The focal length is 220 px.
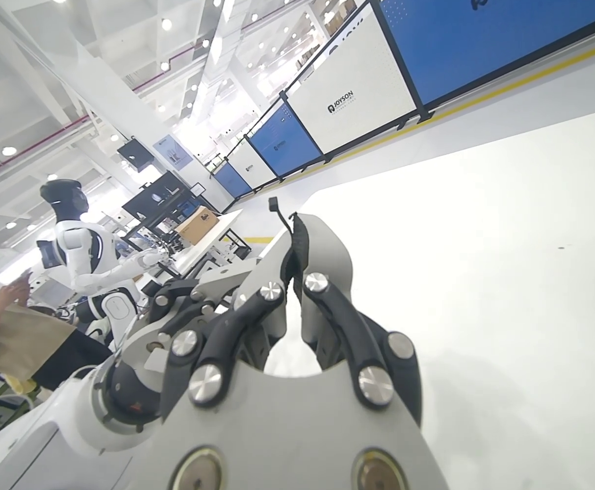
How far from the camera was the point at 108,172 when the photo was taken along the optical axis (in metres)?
4.041

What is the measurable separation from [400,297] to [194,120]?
578.7 cm

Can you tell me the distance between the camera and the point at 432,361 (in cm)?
19.9

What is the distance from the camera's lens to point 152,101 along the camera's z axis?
4148 millimetres

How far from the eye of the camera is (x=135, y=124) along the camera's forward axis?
3.116 meters

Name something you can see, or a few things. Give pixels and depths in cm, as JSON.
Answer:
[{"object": "hanging poster", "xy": [173, 152], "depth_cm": 341.0}]

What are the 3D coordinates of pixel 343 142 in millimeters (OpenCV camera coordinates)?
(591, -1328, 2678)

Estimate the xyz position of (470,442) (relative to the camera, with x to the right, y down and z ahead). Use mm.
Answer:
(121, 136, 155)

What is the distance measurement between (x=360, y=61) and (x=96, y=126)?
4.305 metres

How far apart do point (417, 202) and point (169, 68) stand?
5.486 metres

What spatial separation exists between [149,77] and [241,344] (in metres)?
5.535

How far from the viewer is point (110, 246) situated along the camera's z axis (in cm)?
126.4

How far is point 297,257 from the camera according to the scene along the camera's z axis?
11.6cm

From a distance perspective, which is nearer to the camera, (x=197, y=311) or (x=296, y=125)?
(x=197, y=311)

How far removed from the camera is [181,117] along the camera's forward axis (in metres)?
4.699

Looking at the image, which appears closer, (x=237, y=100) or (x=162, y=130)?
(x=162, y=130)

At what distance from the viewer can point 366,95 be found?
2.124 m
